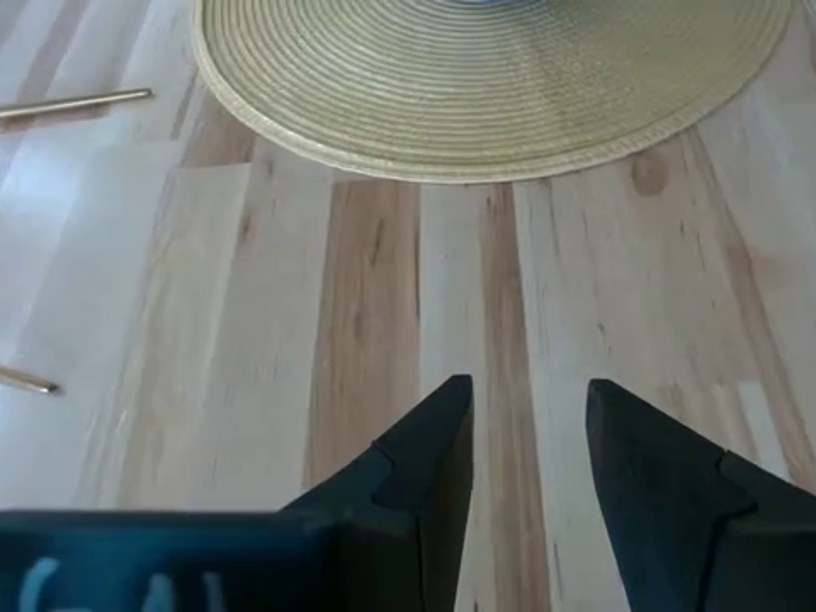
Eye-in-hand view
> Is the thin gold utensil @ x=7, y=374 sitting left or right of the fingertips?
left
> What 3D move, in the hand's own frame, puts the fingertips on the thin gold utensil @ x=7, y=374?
left: 21.8 cm, down: 4.9 cm, forward: 11.3 cm
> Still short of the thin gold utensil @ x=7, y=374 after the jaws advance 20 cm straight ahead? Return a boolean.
false
